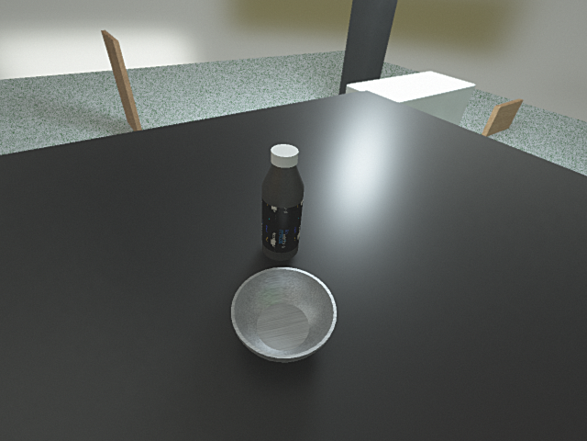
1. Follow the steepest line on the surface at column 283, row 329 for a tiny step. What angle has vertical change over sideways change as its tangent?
~0°.
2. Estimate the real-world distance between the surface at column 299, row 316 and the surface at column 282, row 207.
~12.4 cm.
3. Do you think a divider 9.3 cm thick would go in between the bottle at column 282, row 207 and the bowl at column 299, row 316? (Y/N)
N.
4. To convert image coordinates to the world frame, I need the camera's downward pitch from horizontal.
~39°.
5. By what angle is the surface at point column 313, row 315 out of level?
~40°.
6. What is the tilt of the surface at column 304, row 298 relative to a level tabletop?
~46°.
